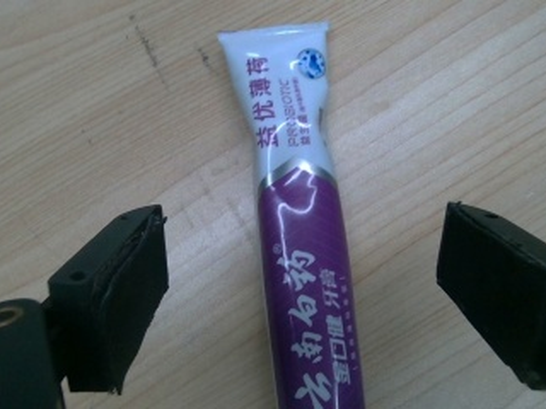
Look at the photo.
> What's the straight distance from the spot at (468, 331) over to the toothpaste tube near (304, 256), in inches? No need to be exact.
3 inches.
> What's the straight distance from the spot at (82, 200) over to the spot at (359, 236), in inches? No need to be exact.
5 inches.
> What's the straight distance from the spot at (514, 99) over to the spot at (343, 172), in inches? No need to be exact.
3 inches.
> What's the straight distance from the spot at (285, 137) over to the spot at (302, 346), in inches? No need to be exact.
3 inches.
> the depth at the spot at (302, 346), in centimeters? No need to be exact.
12 centimeters.
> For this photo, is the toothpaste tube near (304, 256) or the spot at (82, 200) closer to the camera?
The toothpaste tube near (304, 256).
